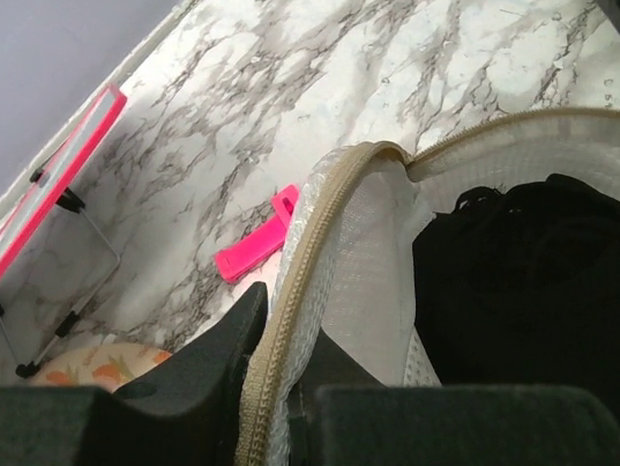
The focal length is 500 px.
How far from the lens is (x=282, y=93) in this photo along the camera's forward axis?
0.477 m

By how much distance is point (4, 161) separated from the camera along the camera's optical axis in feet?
1.979

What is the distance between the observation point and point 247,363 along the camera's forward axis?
89mm

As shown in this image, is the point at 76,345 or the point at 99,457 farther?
the point at 76,345

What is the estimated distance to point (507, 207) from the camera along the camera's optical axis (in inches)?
9.29

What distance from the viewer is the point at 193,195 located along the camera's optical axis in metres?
0.477

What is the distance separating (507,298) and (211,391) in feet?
0.672

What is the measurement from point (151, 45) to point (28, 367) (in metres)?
0.388

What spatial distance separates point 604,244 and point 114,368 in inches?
14.32

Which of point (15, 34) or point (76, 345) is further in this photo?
point (15, 34)

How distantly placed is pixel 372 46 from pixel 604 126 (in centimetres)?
30.4

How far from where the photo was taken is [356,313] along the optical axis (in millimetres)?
161

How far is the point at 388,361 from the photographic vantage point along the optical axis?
180mm

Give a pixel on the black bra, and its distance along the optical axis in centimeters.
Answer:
[530,282], 24.4 centimeters

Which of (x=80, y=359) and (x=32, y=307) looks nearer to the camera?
(x=80, y=359)

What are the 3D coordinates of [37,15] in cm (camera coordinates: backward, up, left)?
(-53.0, 23.5, 29.5)

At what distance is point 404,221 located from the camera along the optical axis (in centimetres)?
19.4

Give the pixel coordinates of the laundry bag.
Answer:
[357,242]

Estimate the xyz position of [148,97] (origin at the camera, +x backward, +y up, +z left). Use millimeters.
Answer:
(-563, 153, 184)
